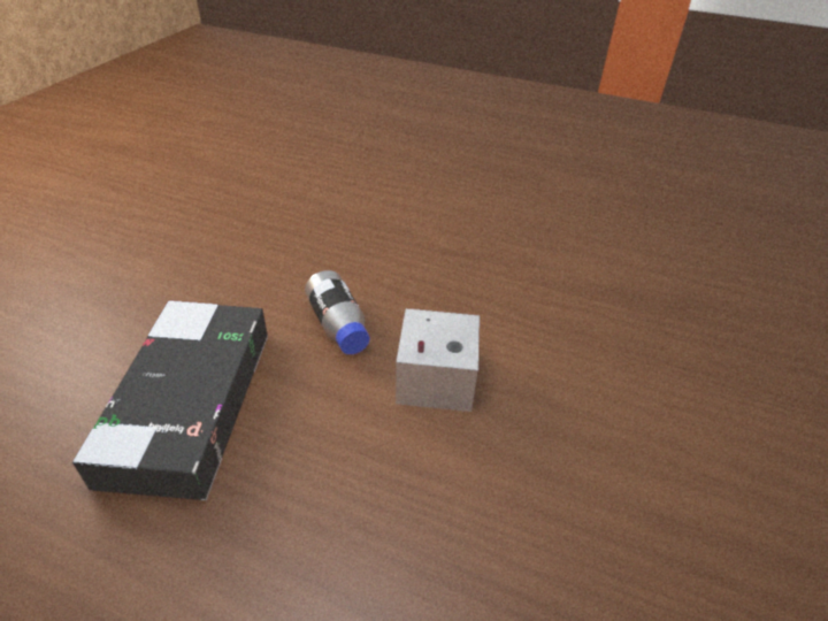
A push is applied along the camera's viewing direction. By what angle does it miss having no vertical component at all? 42 deg
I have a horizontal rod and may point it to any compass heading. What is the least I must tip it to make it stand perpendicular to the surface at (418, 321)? 90 deg
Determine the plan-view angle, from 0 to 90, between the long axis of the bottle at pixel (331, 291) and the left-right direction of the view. 65 deg
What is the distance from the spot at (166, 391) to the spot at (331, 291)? 7.1 inches
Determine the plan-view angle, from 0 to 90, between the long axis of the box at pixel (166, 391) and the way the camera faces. 3 deg
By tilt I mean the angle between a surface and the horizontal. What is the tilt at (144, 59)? 0 deg
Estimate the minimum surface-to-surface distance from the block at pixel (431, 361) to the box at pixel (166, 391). 5.4 inches
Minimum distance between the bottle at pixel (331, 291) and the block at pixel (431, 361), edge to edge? 1.3 inches
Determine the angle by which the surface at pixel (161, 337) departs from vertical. 90 deg
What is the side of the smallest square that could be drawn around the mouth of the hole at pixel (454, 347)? 0.6 inches
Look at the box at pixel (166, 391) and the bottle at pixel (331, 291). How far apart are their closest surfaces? 2.0 inches
